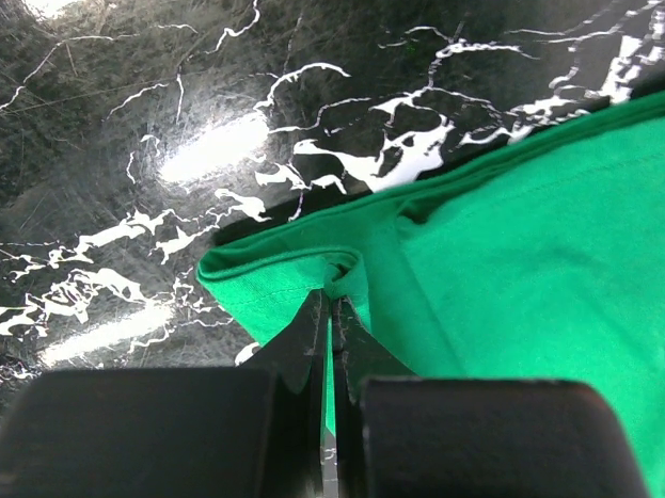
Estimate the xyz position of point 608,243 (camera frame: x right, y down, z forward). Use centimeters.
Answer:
(12.0, -0.2, 17.8)

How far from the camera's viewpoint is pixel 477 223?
6.73 inches

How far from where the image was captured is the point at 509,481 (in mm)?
29

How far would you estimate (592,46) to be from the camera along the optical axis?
0.454ft

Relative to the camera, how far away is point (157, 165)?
0.16 metres

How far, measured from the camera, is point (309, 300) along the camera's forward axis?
0.14 metres

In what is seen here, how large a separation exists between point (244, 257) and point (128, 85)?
0.07 metres

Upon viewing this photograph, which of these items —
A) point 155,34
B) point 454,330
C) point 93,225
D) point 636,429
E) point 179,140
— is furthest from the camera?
point 636,429

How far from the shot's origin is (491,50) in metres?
0.14

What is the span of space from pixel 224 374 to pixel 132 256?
0.17 m

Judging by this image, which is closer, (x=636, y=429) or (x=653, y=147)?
(x=653, y=147)

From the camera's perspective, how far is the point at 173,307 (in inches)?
8.01

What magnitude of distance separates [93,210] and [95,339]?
0.269ft

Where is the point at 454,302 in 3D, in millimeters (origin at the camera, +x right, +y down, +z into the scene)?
(58, 26, 198)

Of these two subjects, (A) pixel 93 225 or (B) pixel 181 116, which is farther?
(A) pixel 93 225

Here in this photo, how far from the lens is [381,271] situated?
0.18m

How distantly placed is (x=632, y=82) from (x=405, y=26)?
0.280ft

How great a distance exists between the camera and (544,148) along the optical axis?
15.4 centimetres

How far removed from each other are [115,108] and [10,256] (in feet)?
0.30

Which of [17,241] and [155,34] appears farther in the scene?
[17,241]

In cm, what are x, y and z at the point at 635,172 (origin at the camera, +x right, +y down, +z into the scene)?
(11.7, -3.0, 15.8)

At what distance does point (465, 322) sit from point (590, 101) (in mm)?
110

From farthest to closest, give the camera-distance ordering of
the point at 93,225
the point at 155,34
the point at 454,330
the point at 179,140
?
the point at 454,330 → the point at 93,225 → the point at 179,140 → the point at 155,34
